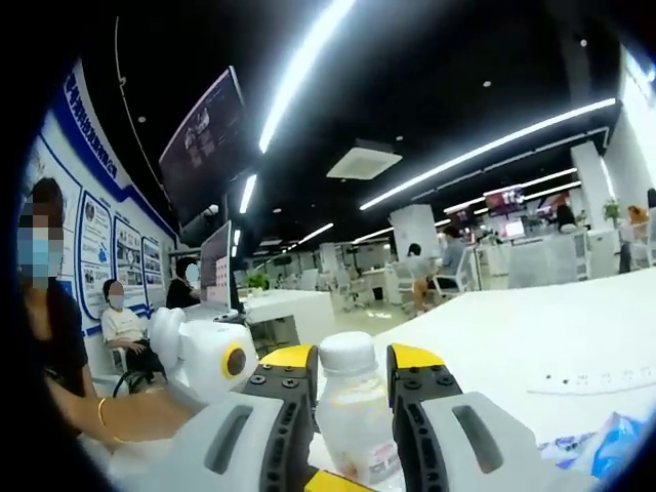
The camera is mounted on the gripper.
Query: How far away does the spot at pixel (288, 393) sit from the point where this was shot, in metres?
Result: 0.06 m
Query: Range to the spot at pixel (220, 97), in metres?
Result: 0.43 m
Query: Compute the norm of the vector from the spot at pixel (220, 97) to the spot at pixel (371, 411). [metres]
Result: 0.73 m
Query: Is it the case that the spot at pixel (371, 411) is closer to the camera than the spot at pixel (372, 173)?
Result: yes
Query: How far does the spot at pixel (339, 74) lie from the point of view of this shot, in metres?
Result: 1.69 m
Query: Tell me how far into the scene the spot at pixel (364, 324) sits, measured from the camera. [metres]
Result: 3.25 m
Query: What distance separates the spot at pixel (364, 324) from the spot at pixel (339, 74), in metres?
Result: 3.37 m
